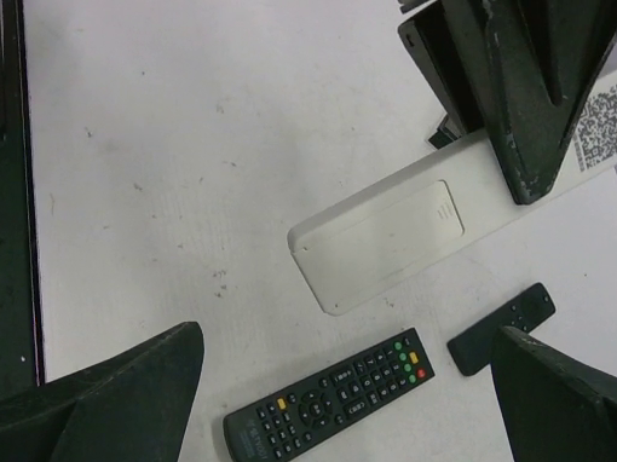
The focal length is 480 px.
Teleop here, how wide is the black remote at (277, 428) so I can set the jaws? (Unit: cm) -> 4.6
How far back from the lens is the black remote at (277, 428)? (Unit: cm) -> 32.7
